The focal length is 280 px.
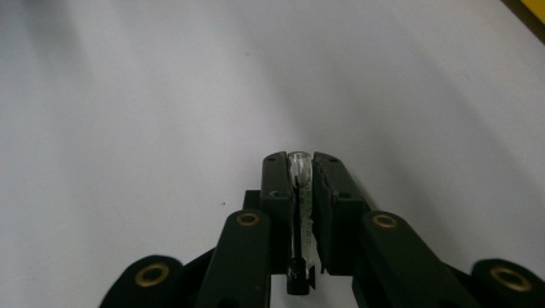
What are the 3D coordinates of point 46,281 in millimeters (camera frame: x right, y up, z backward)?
(-90, -51, -111)

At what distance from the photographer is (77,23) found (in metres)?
0.147

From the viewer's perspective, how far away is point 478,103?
0.124 meters

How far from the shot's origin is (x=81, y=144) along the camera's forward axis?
0.127 meters

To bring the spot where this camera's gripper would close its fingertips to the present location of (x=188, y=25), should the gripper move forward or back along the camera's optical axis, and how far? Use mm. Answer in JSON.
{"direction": "forward", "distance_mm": 31}

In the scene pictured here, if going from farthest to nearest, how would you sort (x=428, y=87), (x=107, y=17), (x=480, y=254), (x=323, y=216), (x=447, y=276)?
(x=107, y=17)
(x=428, y=87)
(x=480, y=254)
(x=323, y=216)
(x=447, y=276)

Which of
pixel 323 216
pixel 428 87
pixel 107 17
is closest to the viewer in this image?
pixel 323 216

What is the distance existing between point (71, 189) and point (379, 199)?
0.434 feet

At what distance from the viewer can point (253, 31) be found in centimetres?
14.0

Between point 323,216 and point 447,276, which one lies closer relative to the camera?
point 447,276

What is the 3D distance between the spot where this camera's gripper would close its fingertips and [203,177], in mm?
39

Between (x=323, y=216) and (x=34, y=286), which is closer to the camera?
(x=323, y=216)

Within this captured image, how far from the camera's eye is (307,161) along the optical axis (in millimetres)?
93

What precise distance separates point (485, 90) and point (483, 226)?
61mm

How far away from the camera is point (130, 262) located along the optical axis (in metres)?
0.112

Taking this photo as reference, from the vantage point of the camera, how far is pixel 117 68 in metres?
0.138

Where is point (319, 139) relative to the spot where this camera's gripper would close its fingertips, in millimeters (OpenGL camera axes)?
(12, 15, -10)

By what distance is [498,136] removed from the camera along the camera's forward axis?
4.71 inches

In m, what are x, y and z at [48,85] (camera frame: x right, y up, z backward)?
(-0.110, 0.034, -0.137)

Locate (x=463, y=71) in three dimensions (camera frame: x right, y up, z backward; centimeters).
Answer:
(8.9, 3.9, -12.9)

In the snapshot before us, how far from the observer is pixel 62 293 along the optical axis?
110 millimetres

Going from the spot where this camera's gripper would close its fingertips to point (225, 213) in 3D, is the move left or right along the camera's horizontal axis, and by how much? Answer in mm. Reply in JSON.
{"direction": "left", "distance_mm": 28}

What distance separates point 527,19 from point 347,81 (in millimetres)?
95

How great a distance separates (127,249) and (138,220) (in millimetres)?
12

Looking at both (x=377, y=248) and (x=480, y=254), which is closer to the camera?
(x=377, y=248)

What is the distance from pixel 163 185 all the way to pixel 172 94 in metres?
0.044
